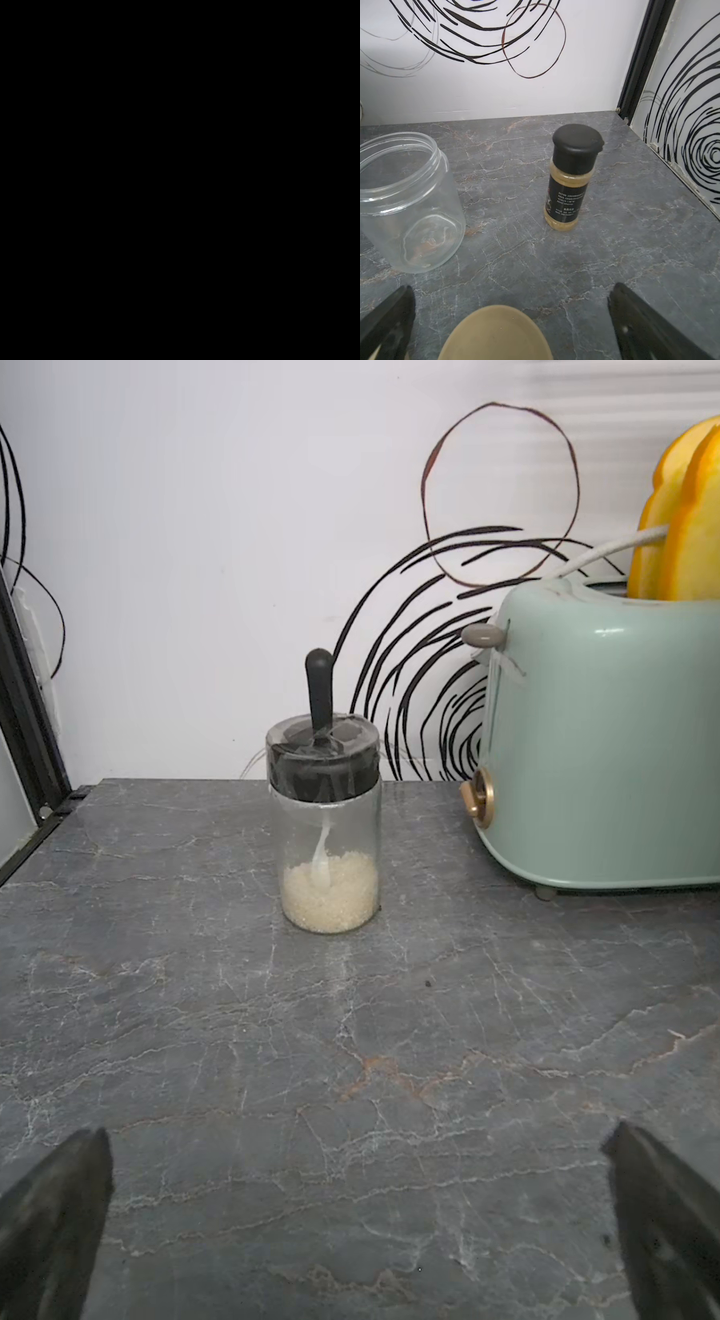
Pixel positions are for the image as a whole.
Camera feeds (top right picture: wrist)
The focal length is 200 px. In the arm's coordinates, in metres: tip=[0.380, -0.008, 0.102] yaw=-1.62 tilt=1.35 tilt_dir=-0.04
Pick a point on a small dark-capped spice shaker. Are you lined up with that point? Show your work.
Small dark-capped spice shaker: pixel (570, 181)
Going straight down, the gripper lands at: (518, 344)
Gap right in the picture: about 0.048 m
Gap up in the picture: about 0.096 m
Picture right, in the arm's axes = (cos(yaw), sin(yaw)) = (cos(-1.62), sin(-1.62)) = (-0.049, -0.999)
Picture up, in the arm's axes = (-sin(yaw), cos(yaw)) = (0.999, -0.049)
Move = gap right * picture right + gap up * picture up = 0.048 * (-0.049, -0.999) + 0.096 * (0.999, -0.049) = (0.094, -0.053) m
Target = tip + move = (0.380, -0.008) + (0.094, -0.053) = (0.474, -0.061) m
Distance to move = sqrt(0.094^2 + (-0.053)^2) = 0.108 m
Lined up (within 0.02 m)? 0.108 >= 0.02, so no
